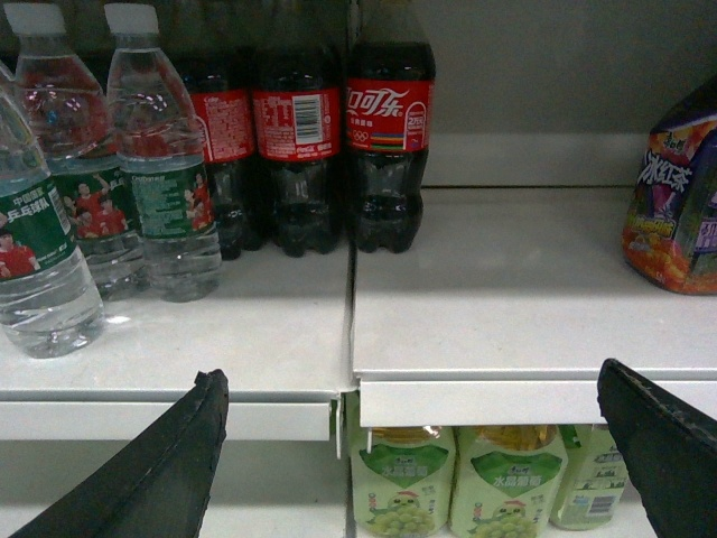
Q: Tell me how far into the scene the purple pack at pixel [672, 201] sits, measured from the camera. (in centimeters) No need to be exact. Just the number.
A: 36
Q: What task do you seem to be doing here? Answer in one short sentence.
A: I seem to be picking or stocking drinks on shelves.
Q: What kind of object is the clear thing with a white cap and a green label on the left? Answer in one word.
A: Bottle
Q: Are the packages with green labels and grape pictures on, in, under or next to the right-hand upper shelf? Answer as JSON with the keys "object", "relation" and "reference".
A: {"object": "green-labelled packages with grape pictures", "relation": "under", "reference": "right-hand upper shelf"}
